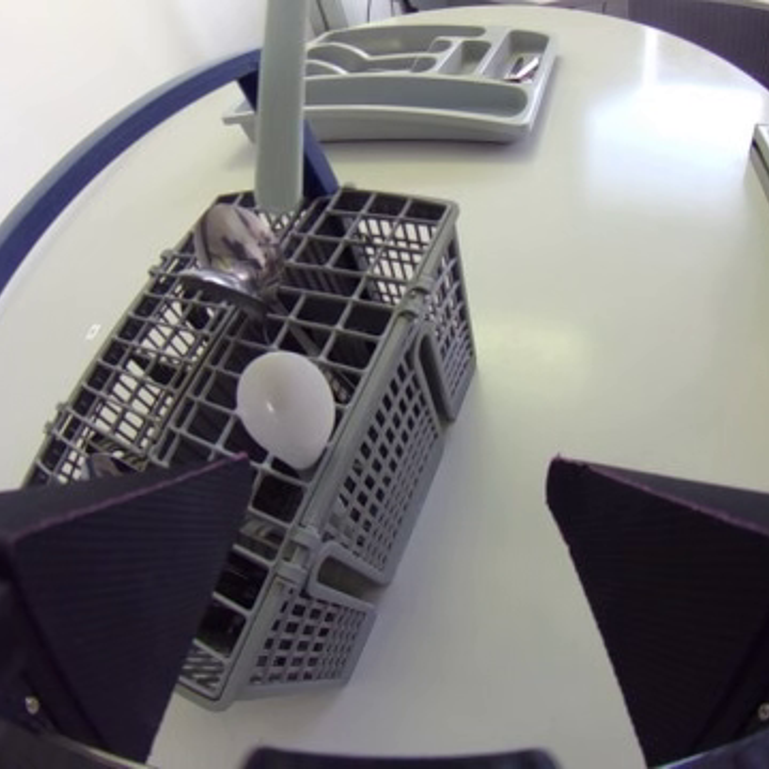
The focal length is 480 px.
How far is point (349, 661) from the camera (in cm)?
19.6
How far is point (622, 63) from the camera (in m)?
0.510
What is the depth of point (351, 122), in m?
0.464
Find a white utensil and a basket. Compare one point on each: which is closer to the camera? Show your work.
White utensil: pixel (283, 409), depth: about 13.5 cm
Basket: pixel (368, 317), depth: about 18.4 cm
Compare the depths: 13.5 < 18.4
Answer: white utensil
